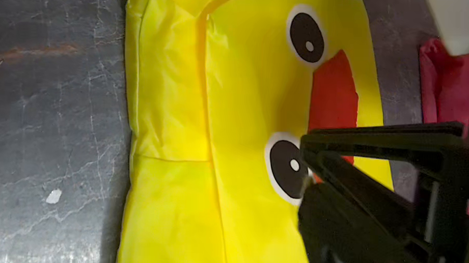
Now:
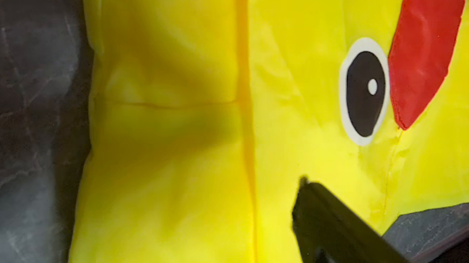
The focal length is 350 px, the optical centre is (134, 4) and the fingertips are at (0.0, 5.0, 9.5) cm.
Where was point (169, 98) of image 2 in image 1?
[172, 155]
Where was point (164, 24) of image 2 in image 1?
[168, 115]
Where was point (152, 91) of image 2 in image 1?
[164, 151]
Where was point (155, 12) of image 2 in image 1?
[163, 109]
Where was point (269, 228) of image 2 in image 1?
[233, 249]
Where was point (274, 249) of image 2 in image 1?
out of view
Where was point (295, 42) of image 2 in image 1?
[235, 129]
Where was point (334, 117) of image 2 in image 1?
[266, 180]
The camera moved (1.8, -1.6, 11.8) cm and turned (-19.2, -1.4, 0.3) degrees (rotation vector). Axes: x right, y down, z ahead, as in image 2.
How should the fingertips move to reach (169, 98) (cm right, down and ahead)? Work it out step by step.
In image 1: (172, 155)
Lens distortion: small, but non-square pixels can throw off triangulation
Estimated depth ≈ 10.5 cm
Right of the camera ≈ 1.1 cm
Down from the camera ≈ 2.6 cm
Offset = (right, down, depth) − fingertips = (1.1, 2.6, 10.5) − (0.0, 5.0, 9.5) = (1.1, -2.4, 1.0) cm
Between the fingers? no
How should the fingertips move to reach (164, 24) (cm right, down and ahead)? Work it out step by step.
In image 1: (168, 115)
Lens distortion: small, but non-square pixels can throw off triangulation
Estimated depth ≈ 10.0 cm
Right of the camera = (x − centre x) × depth ÷ focal length = (164 − 134) × 10.0 ÷ 350 = 0.9 cm
Down from the camera = (y − centre y) × depth ÷ focal length = (24 − 4) × 10.0 ÷ 350 = 0.6 cm
Offset = (right, down, depth) − fingertips = (0.9, 0.6, 10.0) − (0.0, 5.0, 9.5) = (0.9, -4.4, 0.5) cm
Between the fingers? no
